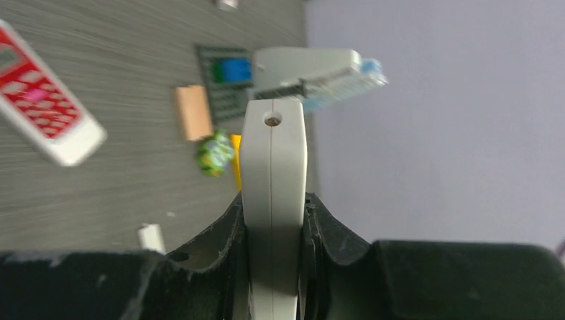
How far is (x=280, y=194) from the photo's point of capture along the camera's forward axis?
0.094 m

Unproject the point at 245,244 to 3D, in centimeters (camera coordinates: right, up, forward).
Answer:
(-1.2, -2.7, 10.2)

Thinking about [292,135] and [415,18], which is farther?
[415,18]

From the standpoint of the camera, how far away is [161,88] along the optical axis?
0.416 metres

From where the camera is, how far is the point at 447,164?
752mm

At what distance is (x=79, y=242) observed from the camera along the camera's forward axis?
31.4 cm

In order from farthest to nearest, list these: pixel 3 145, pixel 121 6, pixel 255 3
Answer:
pixel 255 3
pixel 121 6
pixel 3 145

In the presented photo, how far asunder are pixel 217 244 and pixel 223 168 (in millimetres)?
415

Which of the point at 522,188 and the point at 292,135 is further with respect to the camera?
the point at 522,188

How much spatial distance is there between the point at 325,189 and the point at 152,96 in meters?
0.604

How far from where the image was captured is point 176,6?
45.0cm

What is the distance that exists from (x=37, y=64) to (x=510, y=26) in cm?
86.0

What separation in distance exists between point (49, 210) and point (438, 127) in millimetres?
774

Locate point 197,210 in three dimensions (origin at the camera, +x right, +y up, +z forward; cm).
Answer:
(-12.6, -7.4, 45.9)

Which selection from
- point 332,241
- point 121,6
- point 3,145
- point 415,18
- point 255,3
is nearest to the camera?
point 332,241

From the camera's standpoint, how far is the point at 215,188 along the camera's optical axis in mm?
497

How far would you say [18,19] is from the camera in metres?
0.281

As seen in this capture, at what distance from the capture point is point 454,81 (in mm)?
737

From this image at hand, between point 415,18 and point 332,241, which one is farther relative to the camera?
point 415,18

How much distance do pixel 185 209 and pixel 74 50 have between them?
0.761ft

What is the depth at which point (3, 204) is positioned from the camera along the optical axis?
263 millimetres

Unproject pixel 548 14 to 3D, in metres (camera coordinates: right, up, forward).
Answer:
(0.566, 0.310, 0.647)

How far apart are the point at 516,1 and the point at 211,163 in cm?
74.8
